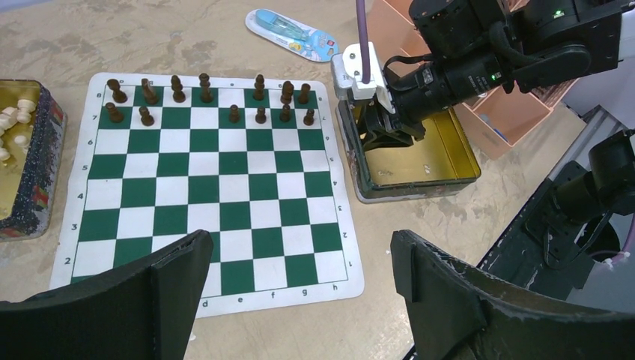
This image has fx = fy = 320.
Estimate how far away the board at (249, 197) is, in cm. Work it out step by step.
Actual size ≈ 33.5 cm
Endpoints: (68, 192), (348, 200)
Apparent size = √((348 - 68)² + (200 - 192)²) = 280 px
Distance from the camera = focal length × actual size / apparent size = 320 × 33.5 / 280 = 38.3 cm
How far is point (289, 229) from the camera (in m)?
0.40
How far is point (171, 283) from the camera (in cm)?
10.5
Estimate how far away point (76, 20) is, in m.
0.47
